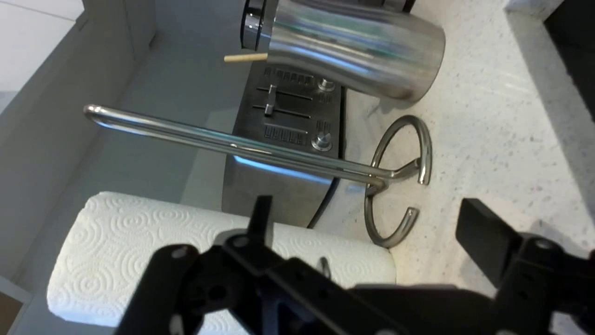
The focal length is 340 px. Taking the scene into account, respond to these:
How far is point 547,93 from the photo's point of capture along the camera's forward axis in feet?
0.665

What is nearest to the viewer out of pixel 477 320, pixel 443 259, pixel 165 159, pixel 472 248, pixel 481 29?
pixel 477 320

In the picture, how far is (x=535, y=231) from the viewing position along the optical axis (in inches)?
7.19

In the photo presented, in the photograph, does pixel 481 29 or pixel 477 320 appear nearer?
pixel 477 320

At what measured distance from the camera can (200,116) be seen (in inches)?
34.98

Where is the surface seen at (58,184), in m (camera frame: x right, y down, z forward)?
(-0.463, 0.029, 0.654)

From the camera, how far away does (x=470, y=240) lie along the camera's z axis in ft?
0.484

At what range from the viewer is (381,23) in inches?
12.47

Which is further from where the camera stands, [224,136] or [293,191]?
[293,191]

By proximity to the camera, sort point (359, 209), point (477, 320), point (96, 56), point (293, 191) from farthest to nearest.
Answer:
point (96, 56) → point (293, 191) → point (359, 209) → point (477, 320)

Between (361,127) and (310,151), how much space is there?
0.300 ft

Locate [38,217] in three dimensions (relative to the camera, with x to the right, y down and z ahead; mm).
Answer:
(-472, 89, 615)

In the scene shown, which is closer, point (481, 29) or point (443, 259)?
point (443, 259)

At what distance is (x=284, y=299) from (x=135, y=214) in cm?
23.9

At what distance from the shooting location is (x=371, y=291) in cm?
9.1

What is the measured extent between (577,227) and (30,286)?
0.769 meters

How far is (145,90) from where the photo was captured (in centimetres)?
88.3

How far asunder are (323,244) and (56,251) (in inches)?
22.56

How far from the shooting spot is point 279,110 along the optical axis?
1.963 feet

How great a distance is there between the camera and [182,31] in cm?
96.9

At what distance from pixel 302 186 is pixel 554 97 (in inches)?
17.05

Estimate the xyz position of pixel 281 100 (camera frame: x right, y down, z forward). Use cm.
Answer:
(-3.3, -12.3, 61.5)

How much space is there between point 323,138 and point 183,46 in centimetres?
64.2
